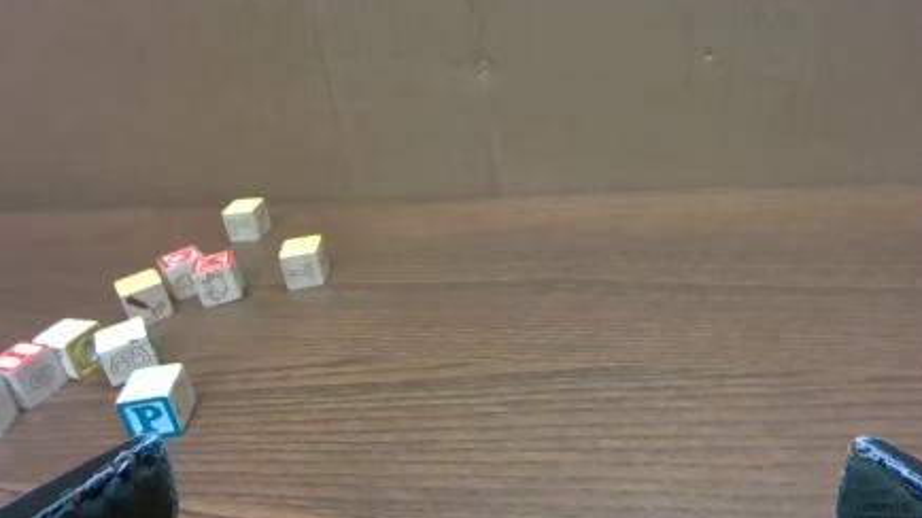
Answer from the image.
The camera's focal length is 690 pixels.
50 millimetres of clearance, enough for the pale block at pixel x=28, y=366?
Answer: Yes
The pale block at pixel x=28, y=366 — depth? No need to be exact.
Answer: The depth is 44 centimetres.
